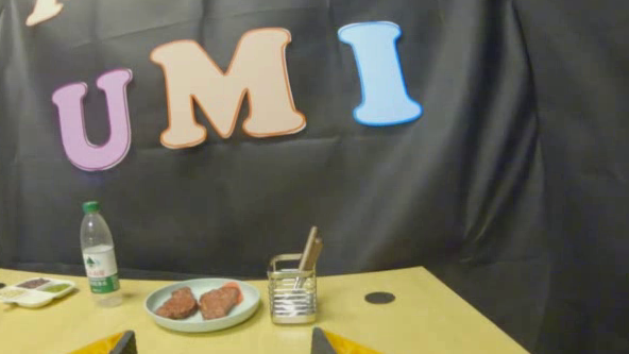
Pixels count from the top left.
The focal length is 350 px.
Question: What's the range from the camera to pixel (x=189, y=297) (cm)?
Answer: 59.5 cm

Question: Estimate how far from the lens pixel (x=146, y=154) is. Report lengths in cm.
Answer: 85.9 cm

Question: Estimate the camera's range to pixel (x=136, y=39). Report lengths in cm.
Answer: 84.5 cm

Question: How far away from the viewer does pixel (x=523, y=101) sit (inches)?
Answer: 31.2 in

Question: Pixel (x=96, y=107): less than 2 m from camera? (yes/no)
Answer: Yes

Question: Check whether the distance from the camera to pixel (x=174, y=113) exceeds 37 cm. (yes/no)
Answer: Yes

